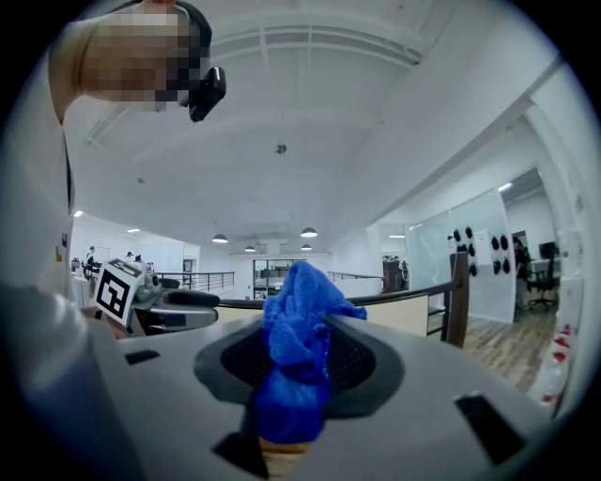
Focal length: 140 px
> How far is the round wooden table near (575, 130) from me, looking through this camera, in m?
no round wooden table visible
> Can you tell how far the spot at (204, 240) is from the camera, in m?
roughly 5.35 metres
> What's the z-distance of the cloth near (295, 361) from the camera, in m?
roughly 0.08 metres
